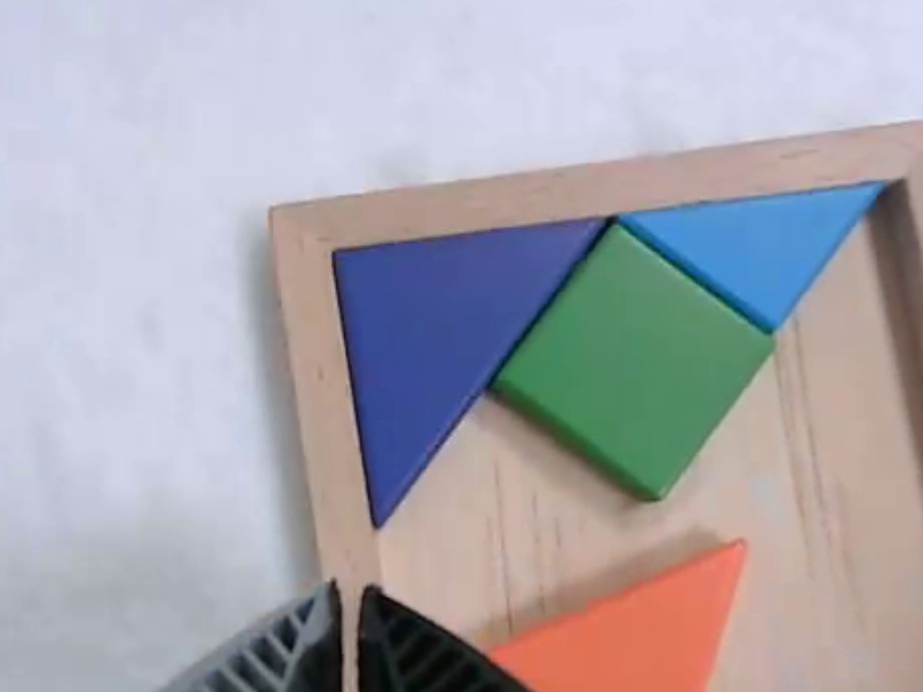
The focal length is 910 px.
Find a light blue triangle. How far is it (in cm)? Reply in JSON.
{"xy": [751, 242], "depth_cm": 15.8}
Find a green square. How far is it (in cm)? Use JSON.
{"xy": [636, 363], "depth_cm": 15.4}
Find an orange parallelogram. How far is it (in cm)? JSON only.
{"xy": [626, 656], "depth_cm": 15.3}
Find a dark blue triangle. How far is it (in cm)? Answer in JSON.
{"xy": [425, 340], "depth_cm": 15.4}
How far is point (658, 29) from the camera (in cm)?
17.0
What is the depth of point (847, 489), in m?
0.161
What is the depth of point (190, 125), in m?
0.166
